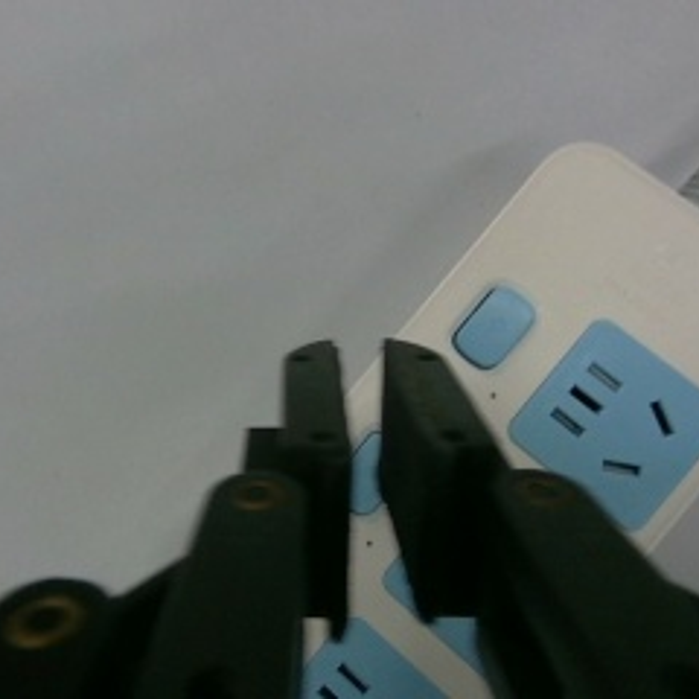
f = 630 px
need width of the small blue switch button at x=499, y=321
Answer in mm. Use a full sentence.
The small blue switch button at x=499, y=321 is roughly 12 mm across.
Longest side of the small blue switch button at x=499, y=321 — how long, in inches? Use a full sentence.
Tip to tip, the small blue switch button at x=499, y=321 measures about 0.7 in.
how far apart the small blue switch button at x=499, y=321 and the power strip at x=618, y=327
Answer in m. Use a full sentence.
The real-world distance between the small blue switch button at x=499, y=321 and the power strip at x=618, y=327 is approximately 0.026 m.
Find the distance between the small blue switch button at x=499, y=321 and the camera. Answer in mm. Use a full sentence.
The estimated depth of the small blue switch button at x=499, y=321 from the camera is 140 mm.
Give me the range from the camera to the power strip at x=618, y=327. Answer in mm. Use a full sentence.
The z-distance from the camera to the power strip at x=618, y=327 is 137 mm.
